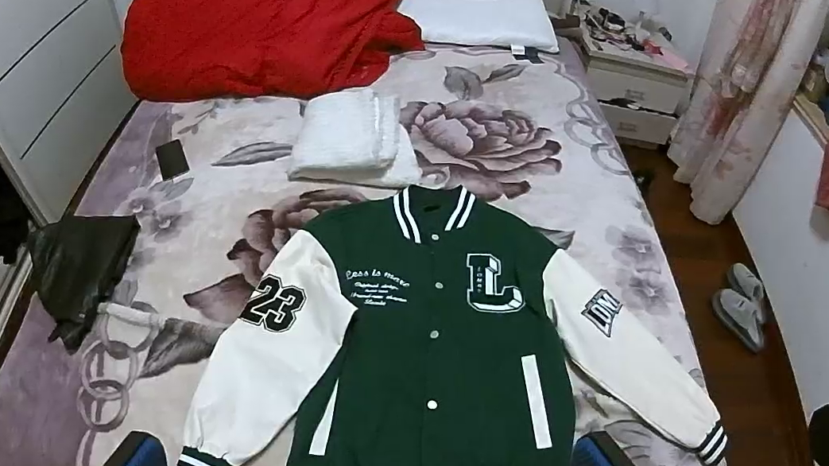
- is the white towel at 354,138 thinner than 60 centimetres across
- Yes.
- Which is nearer in depth, the dark cloth at 79,257 or the white towel at 354,138?
- In the depth comparison of the dark cloth at 79,257 and the white towel at 354,138, the closer one is the dark cloth.
- Find the distance between the dark cloth at 79,257 and the white towel at 354,138. Answer in centimeters.
- distance from the dark cloth at 79,257 to the white towel at 354,138 is roughly 67.6 centimetres
